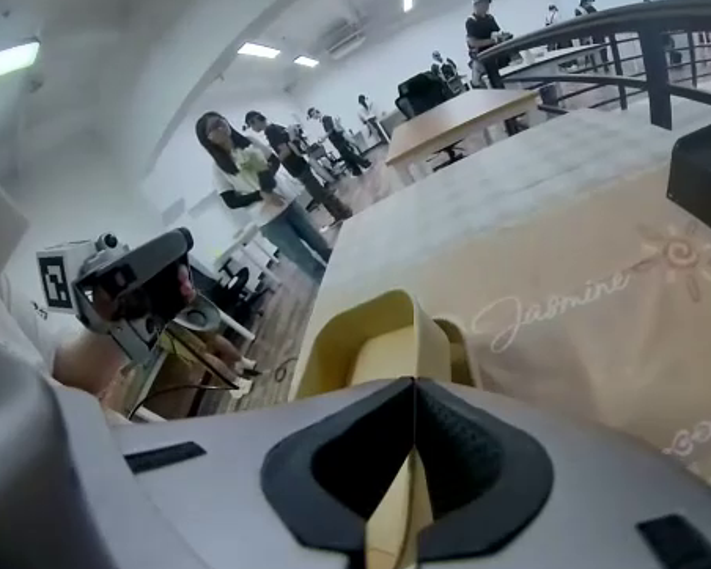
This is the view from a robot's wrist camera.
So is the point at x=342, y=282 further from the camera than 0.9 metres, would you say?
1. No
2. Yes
1
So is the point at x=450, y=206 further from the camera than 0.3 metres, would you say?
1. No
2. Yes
2
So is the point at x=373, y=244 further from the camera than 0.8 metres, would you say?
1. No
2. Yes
1
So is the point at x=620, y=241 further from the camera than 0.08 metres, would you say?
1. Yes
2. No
1
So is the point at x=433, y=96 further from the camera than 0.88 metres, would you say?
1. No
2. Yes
2
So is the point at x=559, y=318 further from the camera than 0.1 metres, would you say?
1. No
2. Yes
2
